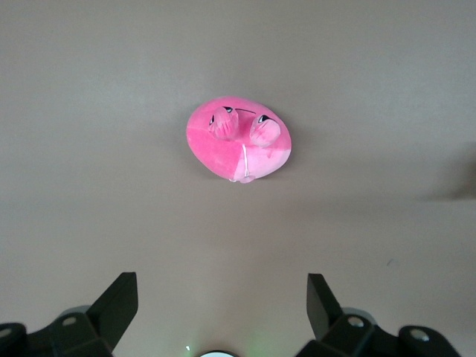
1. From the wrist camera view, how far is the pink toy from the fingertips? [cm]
33.0
